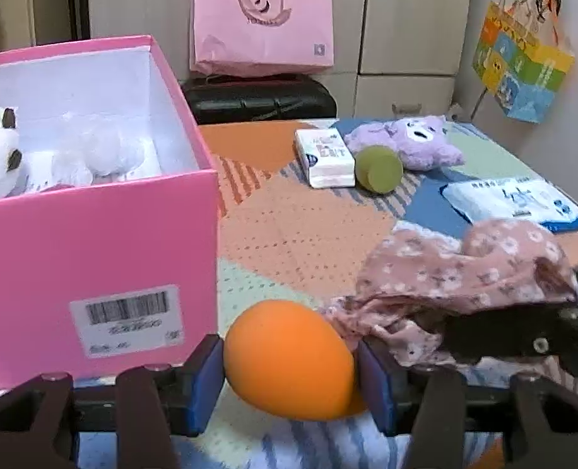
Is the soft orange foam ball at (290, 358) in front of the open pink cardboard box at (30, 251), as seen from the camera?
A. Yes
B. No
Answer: A. Yes
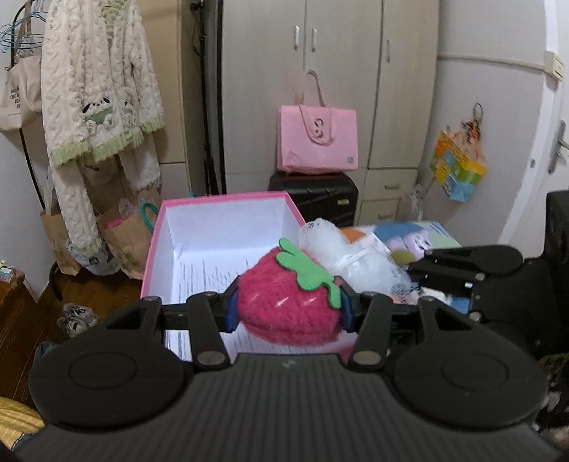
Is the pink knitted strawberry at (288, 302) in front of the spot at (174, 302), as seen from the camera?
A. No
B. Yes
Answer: B. Yes
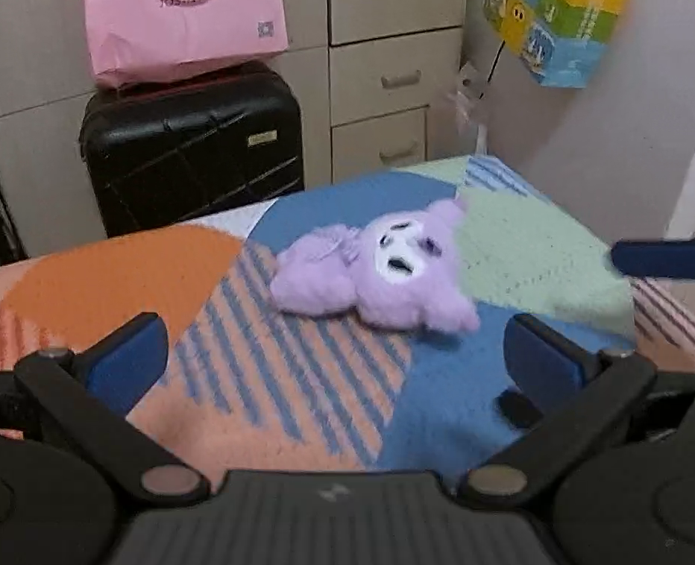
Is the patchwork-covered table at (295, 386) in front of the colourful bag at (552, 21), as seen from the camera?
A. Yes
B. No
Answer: A. Yes
